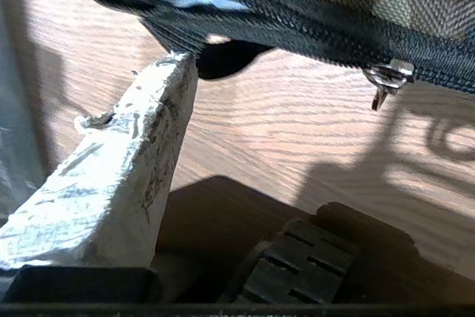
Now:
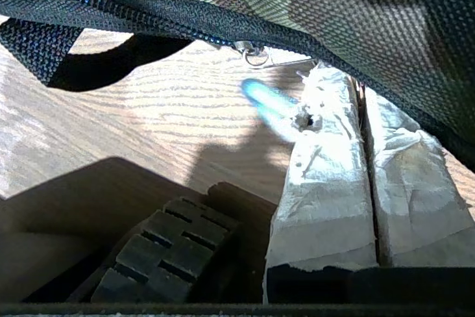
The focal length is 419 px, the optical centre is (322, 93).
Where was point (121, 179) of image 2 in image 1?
[224, 198]
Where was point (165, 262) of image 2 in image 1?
[295, 290]
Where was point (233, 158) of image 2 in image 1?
[346, 177]
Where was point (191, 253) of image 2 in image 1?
[320, 280]
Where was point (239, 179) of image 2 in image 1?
[351, 199]
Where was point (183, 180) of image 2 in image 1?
[290, 200]
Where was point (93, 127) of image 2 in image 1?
[197, 146]
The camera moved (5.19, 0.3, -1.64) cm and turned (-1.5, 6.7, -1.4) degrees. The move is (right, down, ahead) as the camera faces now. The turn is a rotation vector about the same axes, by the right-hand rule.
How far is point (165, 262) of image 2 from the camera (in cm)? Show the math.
Same point in image 1: (295, 290)
Lens distortion: small
Corrected for the turn = (295, 290) rotated by (1.5, -6.7, 1.4) degrees = (241, 278)
Parallax in x = 241 - 165 = 76 px
Pixels from centre = 241 - 322 = -81 px
Depth = (focal length * move right - pixels from centre * move ahead) / parallax = (419 * 5.19 - (-81) * (-1.64)) / 76 = (2174.61 - 132.84) / 76 = 2041.77 / 76 = 26.9 cm
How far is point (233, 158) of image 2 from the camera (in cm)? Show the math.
Same point in image 1: (346, 177)
Lens distortion: small
Corrected for the turn = (346, 177) rotated by (1.5, -6.7, 1.4) degrees = (295, 166)
Parallax in x = 295 - 233 = 62 px
Pixels from centre = 295 - 322 = -27 px
Depth = (focal length * move right - pixels from centre * move ahead) / parallax = (419 * 5.19 - (-27) * (-1.64)) / 62 = (2174.61 - 44.28) / 62 = 2130.33 / 62 = 34.4 cm
